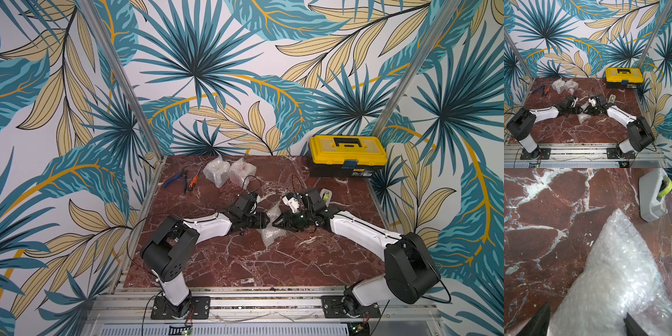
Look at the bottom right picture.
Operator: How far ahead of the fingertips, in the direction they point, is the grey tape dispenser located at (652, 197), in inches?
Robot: about 8.2 in
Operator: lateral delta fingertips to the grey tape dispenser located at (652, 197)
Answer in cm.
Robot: right: 18.3 cm
